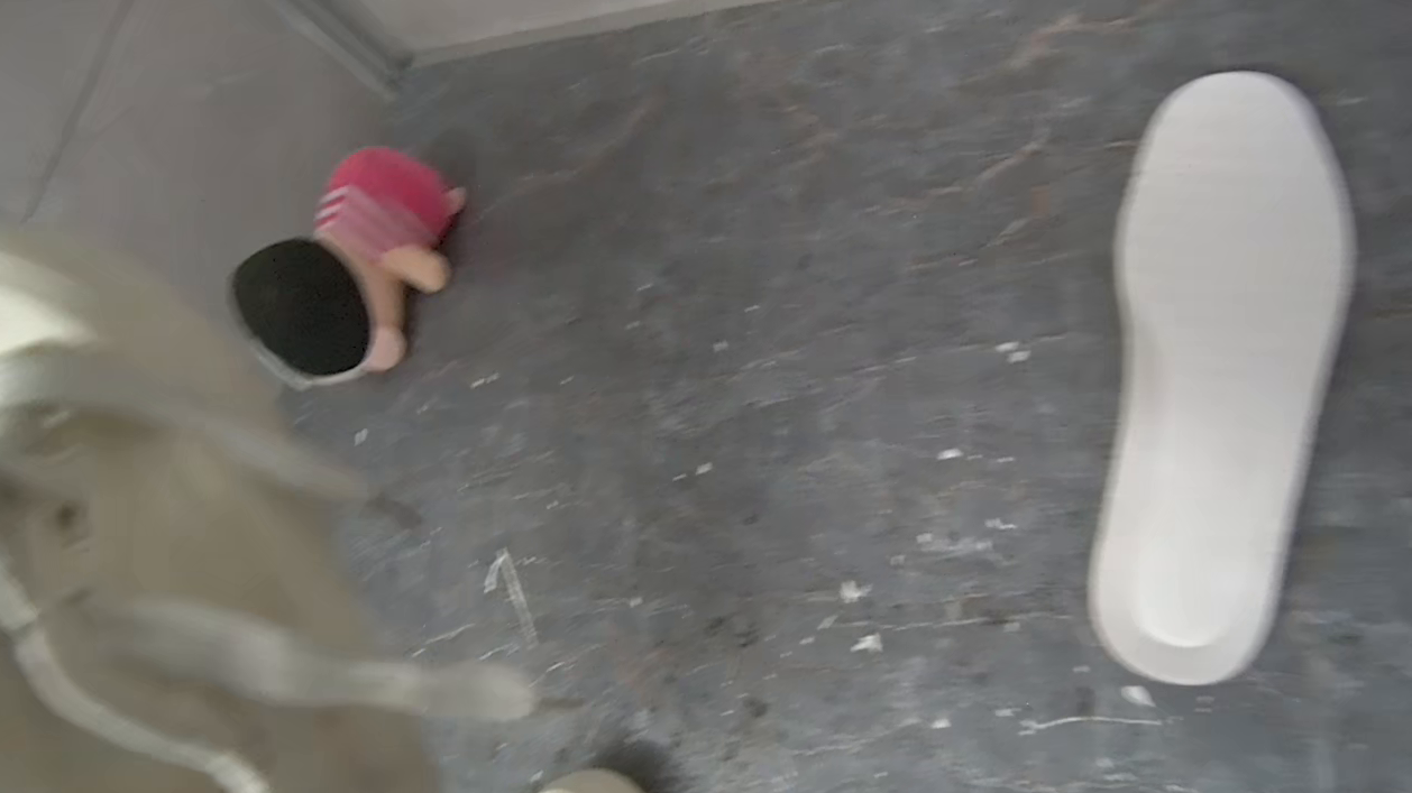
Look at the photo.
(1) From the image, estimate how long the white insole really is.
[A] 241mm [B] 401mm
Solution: [A]
